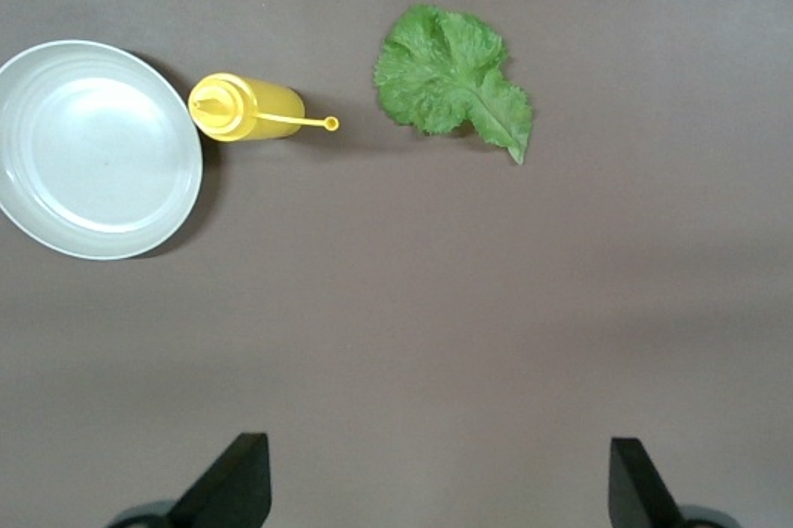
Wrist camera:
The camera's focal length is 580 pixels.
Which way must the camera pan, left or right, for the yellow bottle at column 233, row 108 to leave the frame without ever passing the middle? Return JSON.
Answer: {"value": "right"}
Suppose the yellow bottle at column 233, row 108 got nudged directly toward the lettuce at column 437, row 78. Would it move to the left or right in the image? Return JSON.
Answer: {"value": "right"}
